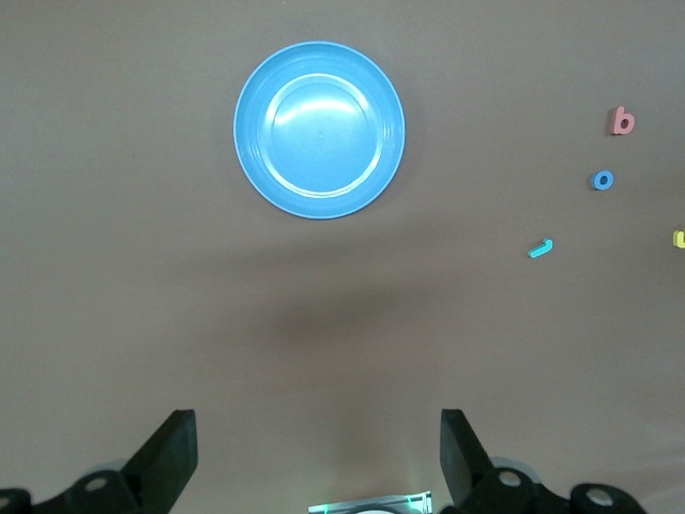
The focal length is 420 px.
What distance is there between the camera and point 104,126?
0.484 metres

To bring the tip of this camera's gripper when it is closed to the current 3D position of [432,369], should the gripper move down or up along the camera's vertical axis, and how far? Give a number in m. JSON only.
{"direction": "down", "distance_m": 0.092}

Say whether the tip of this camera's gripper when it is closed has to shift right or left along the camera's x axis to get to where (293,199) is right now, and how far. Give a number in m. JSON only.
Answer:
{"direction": "left", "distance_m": 0.053}

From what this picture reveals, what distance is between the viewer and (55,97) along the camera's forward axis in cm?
47.4

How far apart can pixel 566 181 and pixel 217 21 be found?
465mm

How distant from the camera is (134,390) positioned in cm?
57.3

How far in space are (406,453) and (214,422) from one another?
28.7 centimetres

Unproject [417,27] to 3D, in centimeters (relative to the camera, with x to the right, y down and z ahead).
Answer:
(8.3, -27.1, 47.6)

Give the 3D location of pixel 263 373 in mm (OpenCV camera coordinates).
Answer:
(-114, 155, 576)

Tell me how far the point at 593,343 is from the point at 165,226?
23.99 inches

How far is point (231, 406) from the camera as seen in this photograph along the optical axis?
58.7cm

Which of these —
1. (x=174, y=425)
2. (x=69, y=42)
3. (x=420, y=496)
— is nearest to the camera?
(x=174, y=425)

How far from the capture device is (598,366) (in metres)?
0.604

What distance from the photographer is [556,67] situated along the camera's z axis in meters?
0.495

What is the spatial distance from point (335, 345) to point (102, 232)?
33.2 centimetres

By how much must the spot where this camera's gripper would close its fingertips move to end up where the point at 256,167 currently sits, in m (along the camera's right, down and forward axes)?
(-0.096, -0.174, 0.328)

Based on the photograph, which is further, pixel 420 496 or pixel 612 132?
pixel 420 496

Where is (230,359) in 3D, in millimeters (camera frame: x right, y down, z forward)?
(-158, 134, 568)

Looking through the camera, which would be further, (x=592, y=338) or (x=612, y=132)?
(x=592, y=338)

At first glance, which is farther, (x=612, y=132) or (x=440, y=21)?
(x=612, y=132)

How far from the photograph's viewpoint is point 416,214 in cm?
53.1

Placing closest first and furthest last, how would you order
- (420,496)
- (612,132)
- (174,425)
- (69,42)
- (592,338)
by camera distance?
1. (174,425)
2. (69,42)
3. (612,132)
4. (592,338)
5. (420,496)

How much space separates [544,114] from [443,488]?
1.841ft

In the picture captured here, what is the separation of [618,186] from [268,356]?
1.692 feet

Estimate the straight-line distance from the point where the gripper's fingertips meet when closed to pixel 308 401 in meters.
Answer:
0.450

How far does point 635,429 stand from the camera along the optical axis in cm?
63.5

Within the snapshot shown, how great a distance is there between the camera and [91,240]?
20.35 inches
